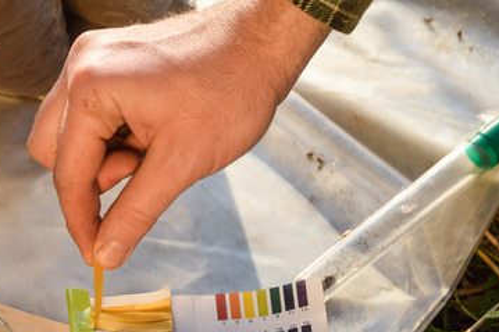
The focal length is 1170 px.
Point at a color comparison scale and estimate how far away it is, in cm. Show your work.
Position in the image: (255, 320)
Opposite edges: (174, 322), (325, 317)
Apparent size = sqrt((325 - 174)**2 + (322 - 317)**2) = 151 px
Real size ~ 6.3 cm
Depth = focal length * real size / apparent size = 1170 * 6.3 / 151 = 48.8 cm
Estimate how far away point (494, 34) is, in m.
0.630
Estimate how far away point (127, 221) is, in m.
0.424
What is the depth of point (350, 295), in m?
0.539
